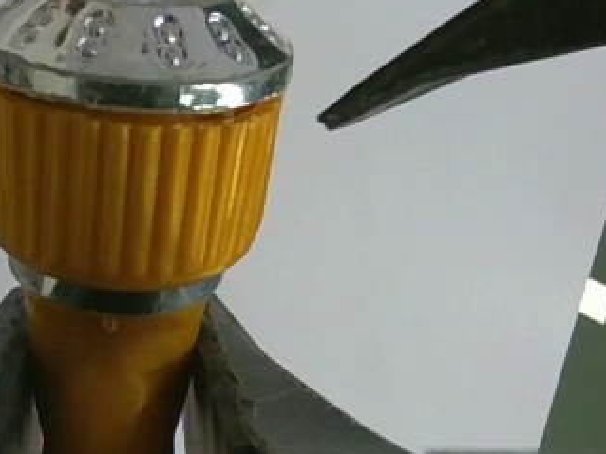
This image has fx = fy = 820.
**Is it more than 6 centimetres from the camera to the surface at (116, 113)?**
Yes

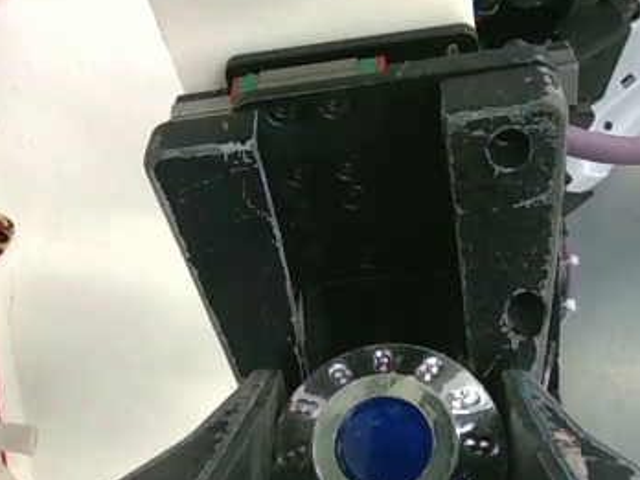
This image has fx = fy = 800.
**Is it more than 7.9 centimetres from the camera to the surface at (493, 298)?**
Yes

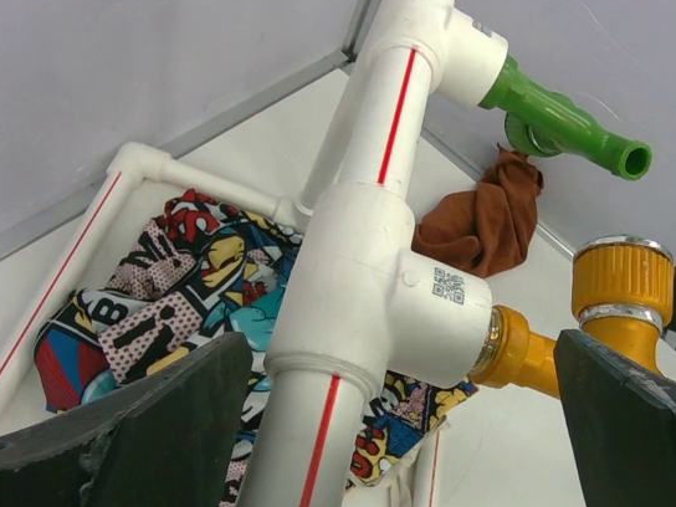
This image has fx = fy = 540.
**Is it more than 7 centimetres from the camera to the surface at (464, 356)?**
Yes

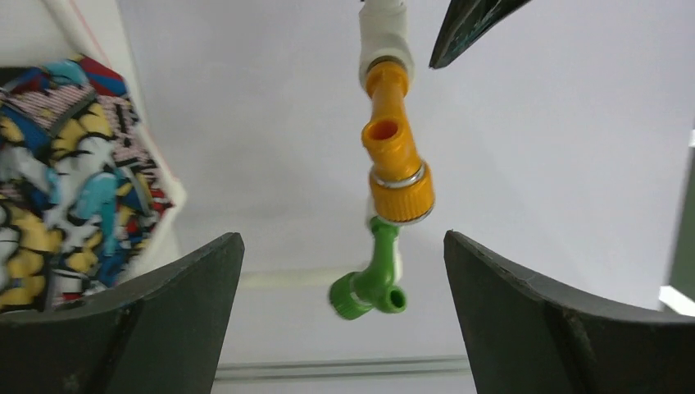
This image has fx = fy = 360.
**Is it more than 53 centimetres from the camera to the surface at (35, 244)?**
No

